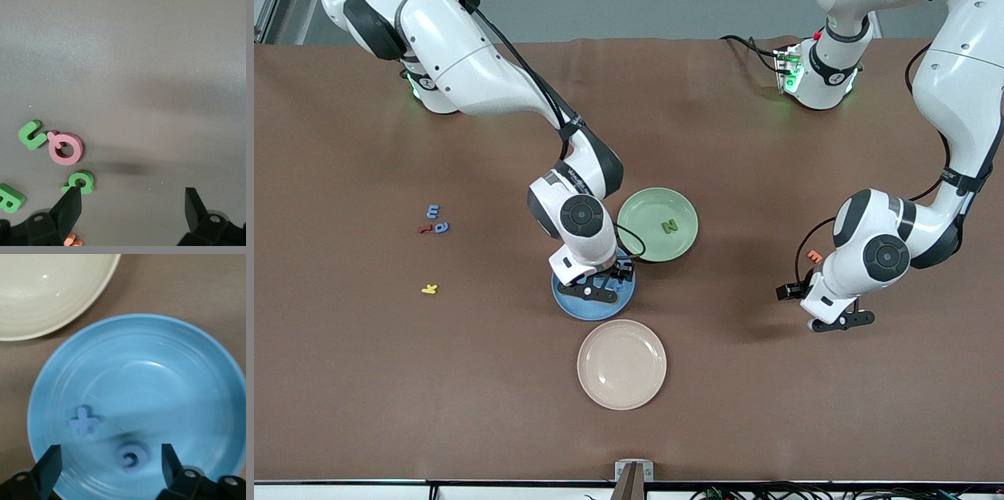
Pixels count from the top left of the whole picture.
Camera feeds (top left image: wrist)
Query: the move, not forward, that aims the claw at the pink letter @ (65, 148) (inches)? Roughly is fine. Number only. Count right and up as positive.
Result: (-3, 1)
